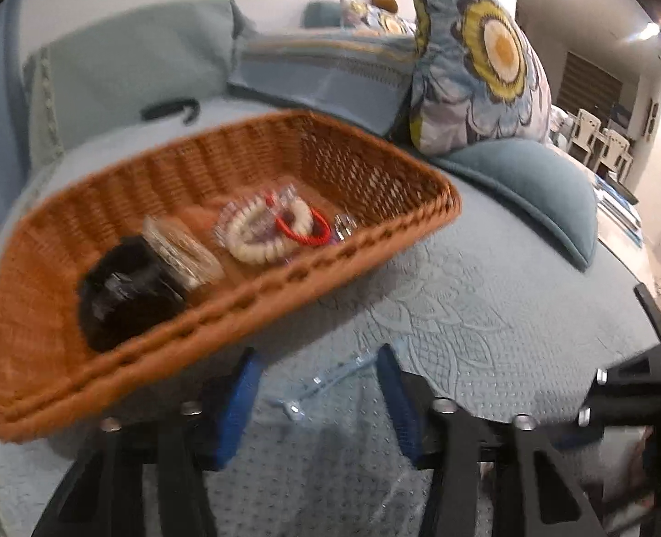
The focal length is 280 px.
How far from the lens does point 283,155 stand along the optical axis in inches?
9.96

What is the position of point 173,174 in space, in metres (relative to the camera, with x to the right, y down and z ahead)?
(-0.128, -0.079, 0.197)

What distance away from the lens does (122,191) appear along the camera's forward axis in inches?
6.89

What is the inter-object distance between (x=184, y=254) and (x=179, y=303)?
2.5 centimetres

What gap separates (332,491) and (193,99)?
97.8 cm

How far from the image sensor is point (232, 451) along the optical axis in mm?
66

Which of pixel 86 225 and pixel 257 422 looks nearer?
pixel 257 422

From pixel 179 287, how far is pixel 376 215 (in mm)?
144

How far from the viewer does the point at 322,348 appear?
0.15 meters

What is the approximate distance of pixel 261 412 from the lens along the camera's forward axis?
118 millimetres

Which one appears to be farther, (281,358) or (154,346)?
(281,358)

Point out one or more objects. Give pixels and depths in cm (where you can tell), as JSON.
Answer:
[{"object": "black band", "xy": [168, 111]}, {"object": "beaded bracelet", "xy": [265, 232]}, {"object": "blue cushion", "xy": [531, 186], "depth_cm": 30.6}, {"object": "red band", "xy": [301, 230]}, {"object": "orange wicker basket", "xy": [35, 347]}, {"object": "pale blue hair clip", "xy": [320, 386], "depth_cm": 13.0}]

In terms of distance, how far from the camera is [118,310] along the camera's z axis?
0.09 metres

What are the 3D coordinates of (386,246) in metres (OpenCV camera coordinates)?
(0.023, -0.009, 0.116)

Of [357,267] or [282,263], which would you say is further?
[282,263]

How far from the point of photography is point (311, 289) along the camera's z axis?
0.319 feet

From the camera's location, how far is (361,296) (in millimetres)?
175

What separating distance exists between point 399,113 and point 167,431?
1.594 feet
